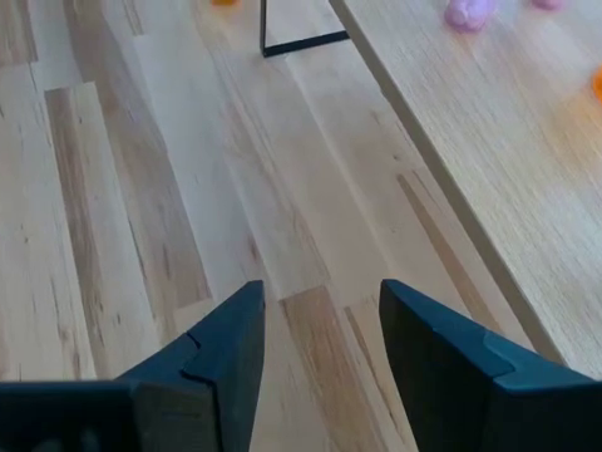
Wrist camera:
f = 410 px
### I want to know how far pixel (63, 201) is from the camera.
0.315 m

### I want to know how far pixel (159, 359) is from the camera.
0.064 m

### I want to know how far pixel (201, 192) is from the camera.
0.331 m

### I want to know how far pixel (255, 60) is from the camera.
0.398 m

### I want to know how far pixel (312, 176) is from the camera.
0.348 m

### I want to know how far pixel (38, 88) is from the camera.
0.358 m

